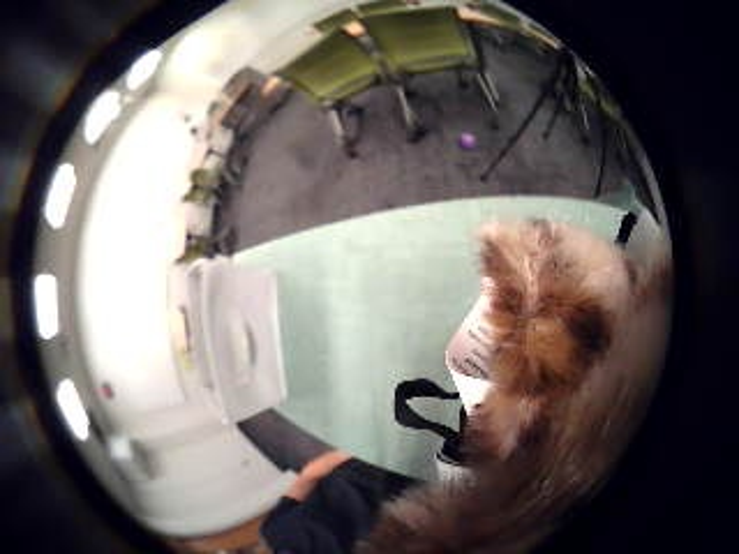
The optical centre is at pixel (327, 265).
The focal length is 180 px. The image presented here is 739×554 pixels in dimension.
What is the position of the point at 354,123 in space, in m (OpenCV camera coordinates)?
(0.215, -1.177, 1.226)

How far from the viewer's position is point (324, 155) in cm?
139.9

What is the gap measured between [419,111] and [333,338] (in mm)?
1450

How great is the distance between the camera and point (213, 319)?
280 millimetres

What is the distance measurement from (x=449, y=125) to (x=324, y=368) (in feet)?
4.472

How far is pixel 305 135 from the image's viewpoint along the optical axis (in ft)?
5.314

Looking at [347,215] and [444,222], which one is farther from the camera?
[347,215]

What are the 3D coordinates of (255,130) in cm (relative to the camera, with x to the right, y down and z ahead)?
(-129.1, -238.7, 253.4)

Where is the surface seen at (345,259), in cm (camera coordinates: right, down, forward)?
(2.8, -0.9, 29.8)

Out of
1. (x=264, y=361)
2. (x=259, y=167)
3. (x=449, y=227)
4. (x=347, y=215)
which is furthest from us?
(x=259, y=167)

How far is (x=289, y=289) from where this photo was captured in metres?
0.376

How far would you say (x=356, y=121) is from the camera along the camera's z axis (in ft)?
3.983

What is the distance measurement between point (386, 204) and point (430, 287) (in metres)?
0.927

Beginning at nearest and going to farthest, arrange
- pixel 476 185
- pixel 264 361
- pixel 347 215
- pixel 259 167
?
pixel 264 361
pixel 476 185
pixel 347 215
pixel 259 167

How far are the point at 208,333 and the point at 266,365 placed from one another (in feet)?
0.486

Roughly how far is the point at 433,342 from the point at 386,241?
0.156 m

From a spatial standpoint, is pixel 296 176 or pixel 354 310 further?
pixel 296 176

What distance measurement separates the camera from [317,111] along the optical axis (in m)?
1.575

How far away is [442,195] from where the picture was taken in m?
0.821

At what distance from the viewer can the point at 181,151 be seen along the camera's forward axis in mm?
2317

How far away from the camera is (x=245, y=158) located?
2491 mm

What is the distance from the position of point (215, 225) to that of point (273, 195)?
1.734 meters

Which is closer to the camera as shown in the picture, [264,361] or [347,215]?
[264,361]
